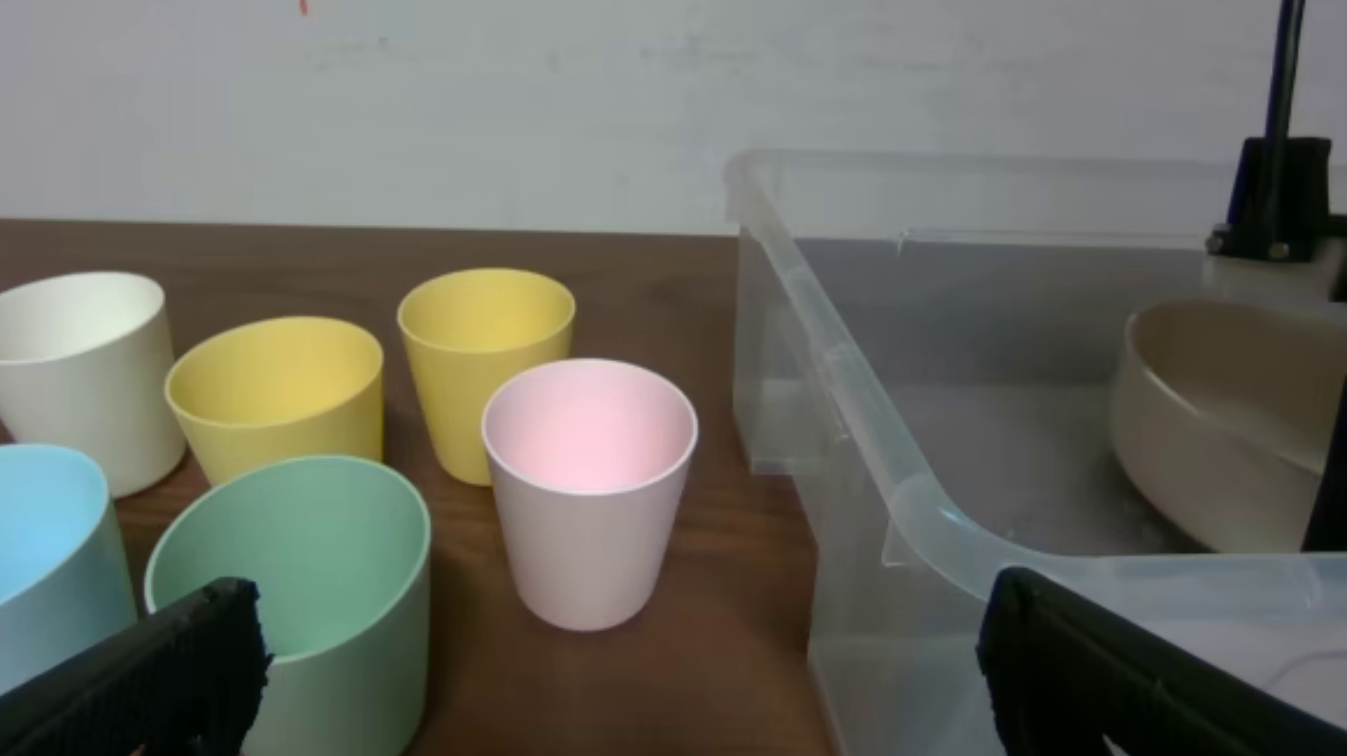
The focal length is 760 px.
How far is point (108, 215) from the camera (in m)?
0.594
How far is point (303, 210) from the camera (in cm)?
59.2
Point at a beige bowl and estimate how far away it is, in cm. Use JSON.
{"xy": [1231, 366], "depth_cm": 32.8}
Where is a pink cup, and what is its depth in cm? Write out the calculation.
Position in the image: (589, 417)
Edge pixels: (576, 360), (628, 617)
Span in the image = sqrt((628 - 576)^2 + (617 - 360)^2) = 262 px
True span: about 10.0 cm
Depth = focal length * true span / span in the image = 760 * 10.0 / 262 = 29.0 cm
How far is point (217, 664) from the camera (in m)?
0.085
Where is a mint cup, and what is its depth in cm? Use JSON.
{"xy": [315, 529], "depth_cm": 25.3}
